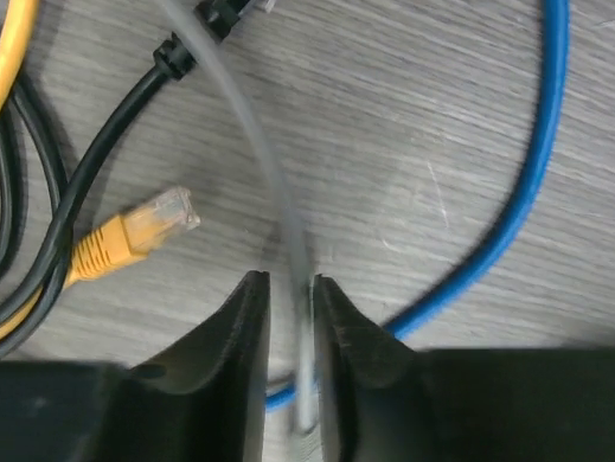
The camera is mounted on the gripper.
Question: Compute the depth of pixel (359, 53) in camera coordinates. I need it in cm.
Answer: 13.2 centimeters

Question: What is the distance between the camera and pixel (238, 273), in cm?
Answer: 15.8 centimeters

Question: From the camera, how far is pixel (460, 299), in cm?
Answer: 17.2 centimeters

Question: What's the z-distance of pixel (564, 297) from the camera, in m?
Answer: 0.177 meters

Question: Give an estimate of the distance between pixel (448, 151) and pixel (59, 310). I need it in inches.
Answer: 5.5 inches

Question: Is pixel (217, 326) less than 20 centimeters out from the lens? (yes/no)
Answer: yes

